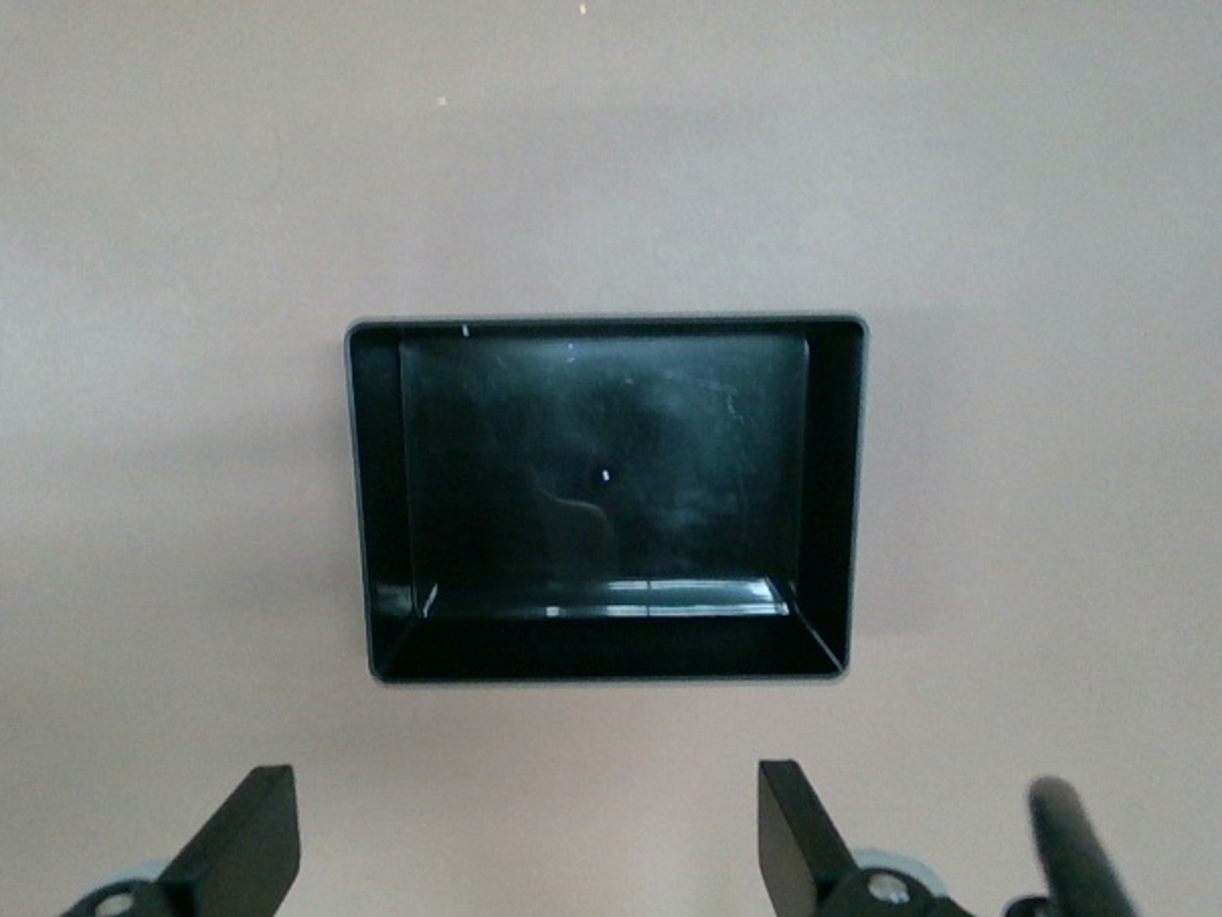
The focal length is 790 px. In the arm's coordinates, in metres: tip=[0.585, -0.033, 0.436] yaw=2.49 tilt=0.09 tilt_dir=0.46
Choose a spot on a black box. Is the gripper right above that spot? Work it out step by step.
Black box: at (605, 476)
Spot straight below the gripper: (583, 452)
Error right in the picture ~ 0.017 m
Error up in the picture ~ -0.019 m
Picture right, in the arm's axes = (cos(yaw), sin(yaw)) = (cos(2.49), sin(2.49)) = (-0.795, 0.606)
Picture up, in the arm's axes = (-sin(yaw), cos(yaw)) = (-0.606, -0.795)
Move = error right * picture right + error up * picture up = 0.017 * (-0.795, 0.606) + (-0.019) * (-0.606, -0.795) = (-0.002, 0.025) m
Goal = tip + move = (0.585, -0.033) + (-0.002, 0.025) = (0.583, -0.008) m
Length of the move = sqrt((-0.002)**2 + 0.025**2) = 0.025 m
Lined up (within 0.02 m)? 0.025 >= 0.02, so no
